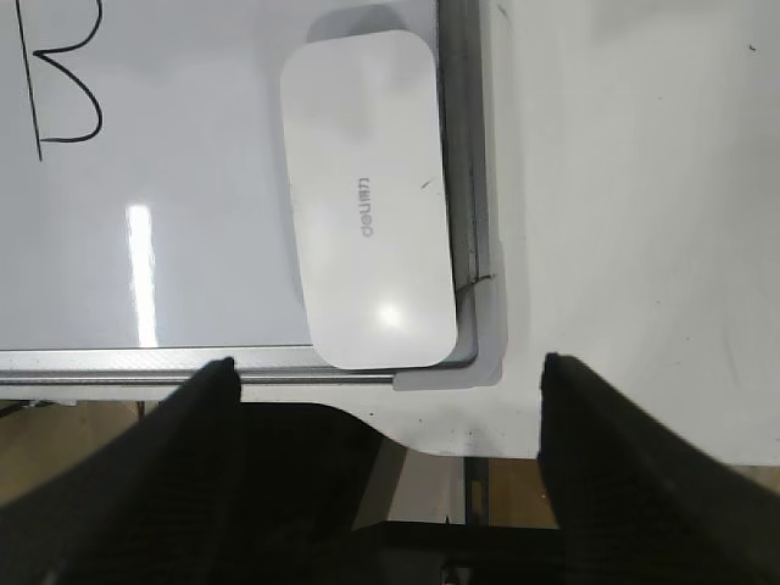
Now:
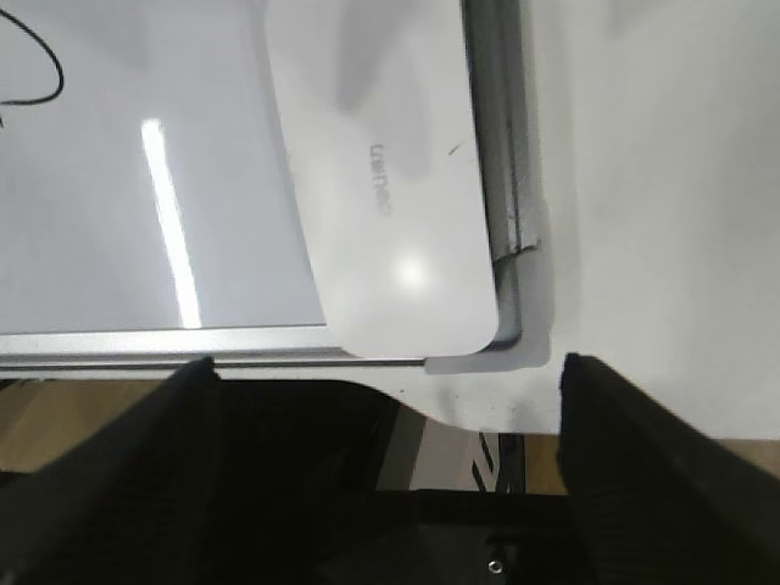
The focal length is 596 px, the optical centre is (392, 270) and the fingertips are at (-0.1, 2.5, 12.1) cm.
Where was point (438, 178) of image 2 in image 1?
[412, 208]
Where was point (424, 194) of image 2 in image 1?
[400, 220]
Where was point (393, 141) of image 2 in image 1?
[378, 174]
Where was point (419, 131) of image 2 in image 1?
[399, 167]
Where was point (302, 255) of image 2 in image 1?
[291, 281]
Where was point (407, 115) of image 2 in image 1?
[390, 154]
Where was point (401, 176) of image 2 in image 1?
[383, 204]
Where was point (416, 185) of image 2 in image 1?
[394, 213]
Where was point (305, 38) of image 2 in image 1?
[312, 89]
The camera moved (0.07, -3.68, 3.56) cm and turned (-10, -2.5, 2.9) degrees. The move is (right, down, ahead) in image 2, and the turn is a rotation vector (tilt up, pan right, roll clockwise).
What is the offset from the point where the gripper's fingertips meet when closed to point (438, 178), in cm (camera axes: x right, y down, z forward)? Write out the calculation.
Same point in image 1: (412, 208)
Lens distortion: small
Corrected for the turn = (412, 208) rotated by (10, 2.5, -2.9) degrees = (433, 98)
Parallax in y = 98 - 178 = -80 px
Pixels from centre = 98 - 270 = -172 px
Depth = (focal length · move down - pixels from centre · move ahead) / parallax = (596 · (-3.68) - (-172) · 3.56) / (-80) = (-2193.28 - (-612.32)) / (-80) = -1580.96 / (-80) = 19.8 cm
Right of the camera = (x - centre x) · depth / focal length = (438 - 392) · 19.8 / 596 = 1.5 cm
Down from the camera = (y - centre y) · depth / focal length = (178 - 270) · 19.8 / 596 = -3.1 cm
Offset = (right, down, depth) - fingertips = (1.5, -3.1, 19.8) - (-0.1, 2.5, 12.1) = (1.6, -5.6, 7.7) cm
Between the fingers? no
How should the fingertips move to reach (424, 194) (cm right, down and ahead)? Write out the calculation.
Same point in image 1: (400, 220)
Lens distortion: small
Corrected for the turn = (400, 220) rotated by (10, 2.5, -2.9) degrees = (421, 111)
Parallax in y = 111 - 194 = -83 px
Pixels from centre = 111 - 270 = -159 px
Depth = (focal length · move down - pixels from centre · move ahead) / parallax = (596 · (-3.68) - (-159) · 3.56) / (-83) = (-2193.28 - (-566.04)) / (-83) = -1627.24 / (-83) = 19.6 cm
Right of the camera = (x - centre x) · depth / focal length = (424 - 392) · 19.6 / 596 = 1.1 cm
Down from the camera = (y - centre y) · depth / focal length = (194 - 270) · 19.6 / 596 = -2.5 cm
Offset = (right, down, depth) - fingertips = (1.1, -2.5, 19.6) - (-0.1, 2.5, 12.1) = (1.2, -5.0, 7.5) cm
Between the fingers? no
